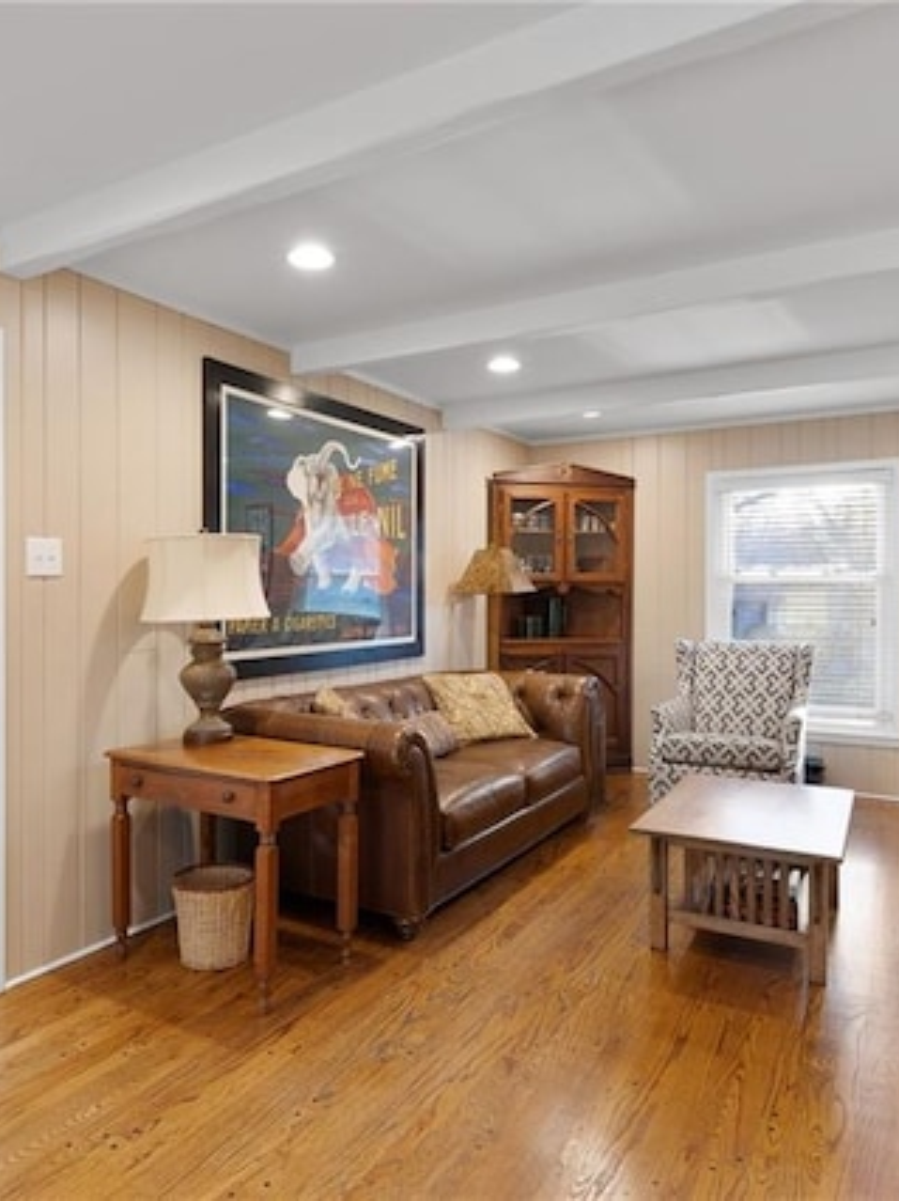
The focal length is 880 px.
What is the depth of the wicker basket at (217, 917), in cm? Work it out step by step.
Opposite edges: (211, 863), (211, 971)
Real size ≈ 35.6 cm
Apparent size = 971 − 863 = 108 px
Distance = focal length × real size ÷ apparent size = 880 × 35.6 ÷ 108 = 290.1 cm
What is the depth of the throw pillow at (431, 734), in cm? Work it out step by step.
Opposite edges: (413, 714), (451, 753)
Real size ≈ 25.8 cm
Apparent size = √((451 − 413)² + (753 − 714)²) = 54 px
Distance = focal length × real size ÷ apparent size = 880 × 25.8 ÷ 54 = 420.4 cm
